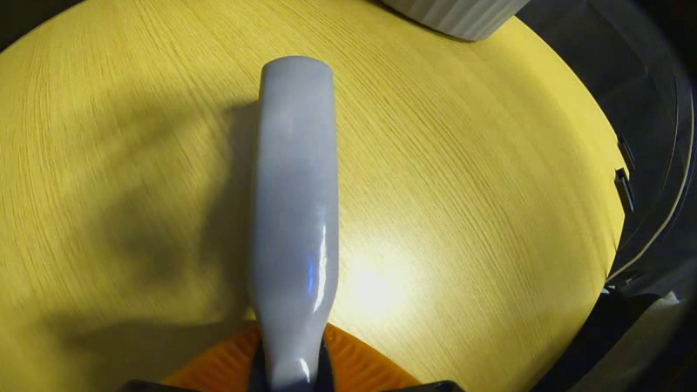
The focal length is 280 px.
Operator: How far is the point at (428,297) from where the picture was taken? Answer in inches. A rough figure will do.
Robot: Approximately 6 inches.
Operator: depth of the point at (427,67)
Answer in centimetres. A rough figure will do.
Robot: That's 20 centimetres.
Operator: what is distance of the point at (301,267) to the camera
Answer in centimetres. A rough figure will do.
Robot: Maybe 9 centimetres.
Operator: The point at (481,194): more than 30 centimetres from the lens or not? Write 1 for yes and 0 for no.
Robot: 0
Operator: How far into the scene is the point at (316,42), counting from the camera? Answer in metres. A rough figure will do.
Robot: Approximately 0.17 metres.
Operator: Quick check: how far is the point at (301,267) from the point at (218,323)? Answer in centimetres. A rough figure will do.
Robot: Estimated: 5 centimetres.
